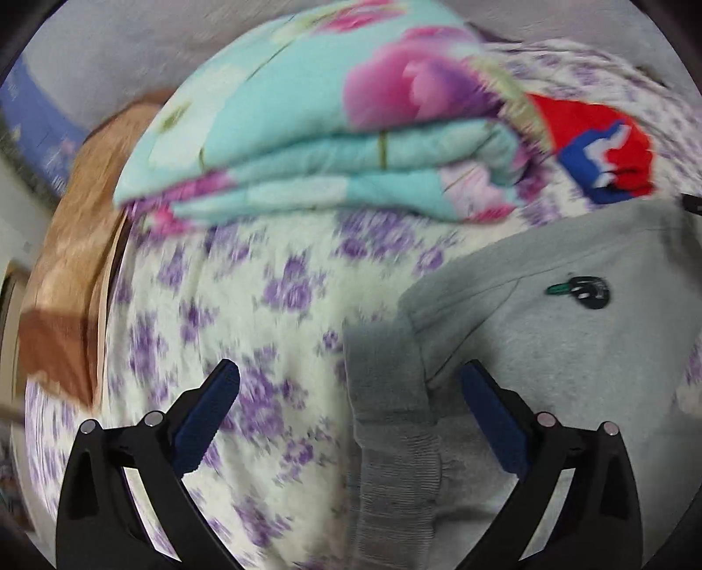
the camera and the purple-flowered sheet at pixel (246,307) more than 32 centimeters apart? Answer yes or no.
no
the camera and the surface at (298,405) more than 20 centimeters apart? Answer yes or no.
no
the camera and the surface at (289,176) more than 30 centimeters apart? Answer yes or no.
no
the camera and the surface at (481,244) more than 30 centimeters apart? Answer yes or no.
no
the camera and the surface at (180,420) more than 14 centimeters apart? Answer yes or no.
no
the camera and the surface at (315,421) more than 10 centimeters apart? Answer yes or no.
yes
